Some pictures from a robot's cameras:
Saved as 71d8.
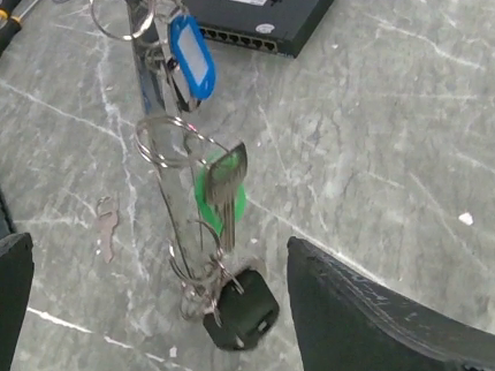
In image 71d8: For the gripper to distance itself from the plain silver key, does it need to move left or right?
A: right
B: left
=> A
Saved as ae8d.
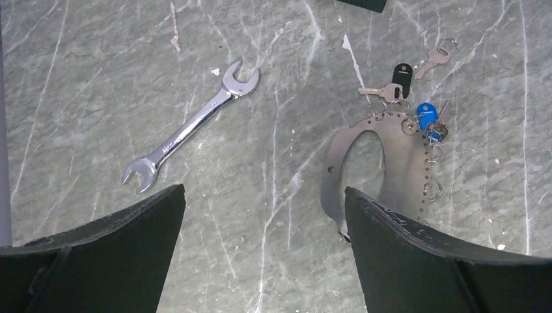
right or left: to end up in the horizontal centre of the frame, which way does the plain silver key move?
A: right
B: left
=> B
